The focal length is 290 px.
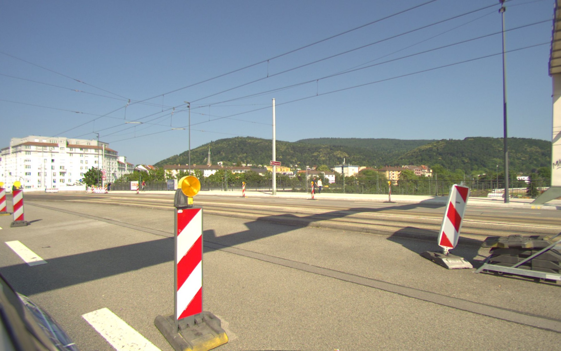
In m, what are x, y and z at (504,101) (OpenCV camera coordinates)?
(13.92, -4.35, 17.75)

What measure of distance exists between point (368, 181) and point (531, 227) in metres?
21.1

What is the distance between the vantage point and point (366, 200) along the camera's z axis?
2276 cm

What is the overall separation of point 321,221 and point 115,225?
22.3 ft

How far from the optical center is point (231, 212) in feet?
37.3

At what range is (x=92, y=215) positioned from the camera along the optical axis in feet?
41.9

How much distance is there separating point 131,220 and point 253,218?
187 inches

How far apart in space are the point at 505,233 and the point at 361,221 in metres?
3.31

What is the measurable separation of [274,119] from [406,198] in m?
14.7

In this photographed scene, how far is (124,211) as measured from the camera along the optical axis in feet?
44.8

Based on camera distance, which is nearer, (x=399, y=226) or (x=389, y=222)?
(x=399, y=226)

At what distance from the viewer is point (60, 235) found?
8.01 m

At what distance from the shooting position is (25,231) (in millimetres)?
8769

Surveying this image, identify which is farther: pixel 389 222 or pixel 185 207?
pixel 185 207

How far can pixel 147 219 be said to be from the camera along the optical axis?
1051 centimetres

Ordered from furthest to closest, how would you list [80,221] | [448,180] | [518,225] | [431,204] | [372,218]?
[448,180] > [431,204] > [80,221] > [372,218] > [518,225]

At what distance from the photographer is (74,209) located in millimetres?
15533

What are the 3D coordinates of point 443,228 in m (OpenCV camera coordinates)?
(4.05, 1.28, 7.07)

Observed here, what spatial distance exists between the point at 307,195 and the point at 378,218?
20.3 metres

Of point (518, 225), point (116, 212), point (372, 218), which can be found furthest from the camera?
point (116, 212)

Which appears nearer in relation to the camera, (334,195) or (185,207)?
(185,207)

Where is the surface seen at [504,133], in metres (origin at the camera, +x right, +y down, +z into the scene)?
(13.84, -2.39, 17.64)

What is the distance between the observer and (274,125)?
3012 cm
